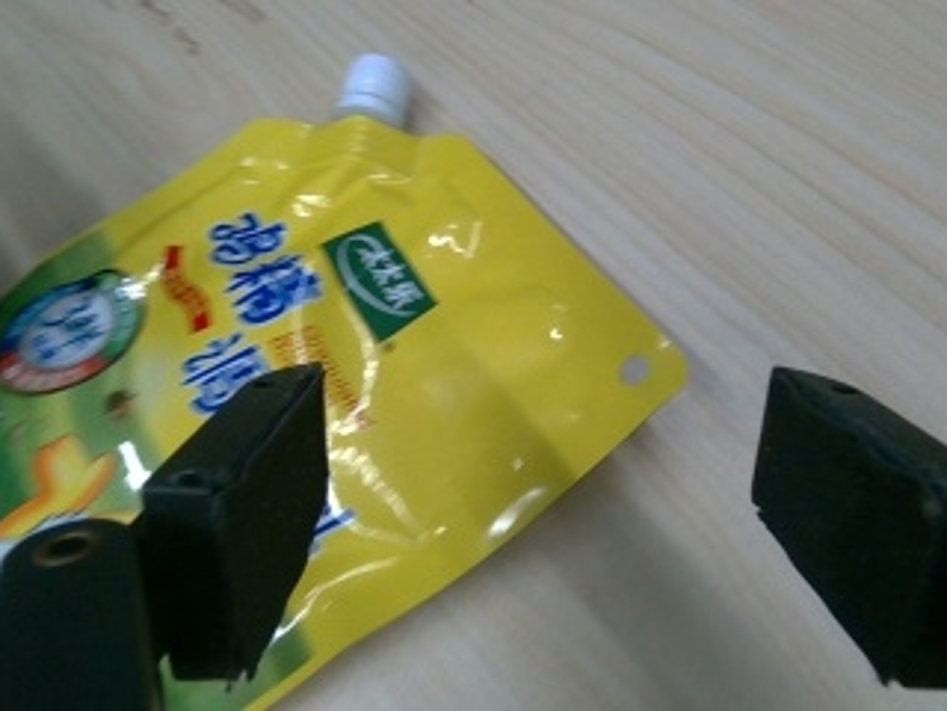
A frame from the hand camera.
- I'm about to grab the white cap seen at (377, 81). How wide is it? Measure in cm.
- 2.2 centimetres
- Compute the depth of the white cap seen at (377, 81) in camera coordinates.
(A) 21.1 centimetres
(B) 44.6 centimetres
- (A) 21.1 centimetres
